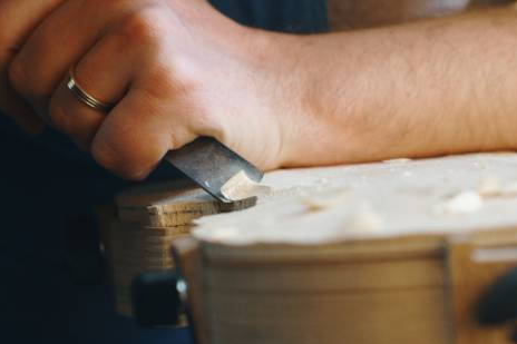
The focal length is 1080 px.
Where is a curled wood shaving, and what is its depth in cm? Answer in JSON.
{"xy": [507, 190], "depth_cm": 37.5}
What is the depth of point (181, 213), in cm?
43.9
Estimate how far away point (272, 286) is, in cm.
34.8
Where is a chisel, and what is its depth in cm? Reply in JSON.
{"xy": [211, 165], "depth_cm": 46.3}
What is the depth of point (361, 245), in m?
0.338
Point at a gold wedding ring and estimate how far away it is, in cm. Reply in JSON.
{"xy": [86, 96], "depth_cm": 47.4}
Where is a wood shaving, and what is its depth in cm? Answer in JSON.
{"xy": [243, 187], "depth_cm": 45.1}
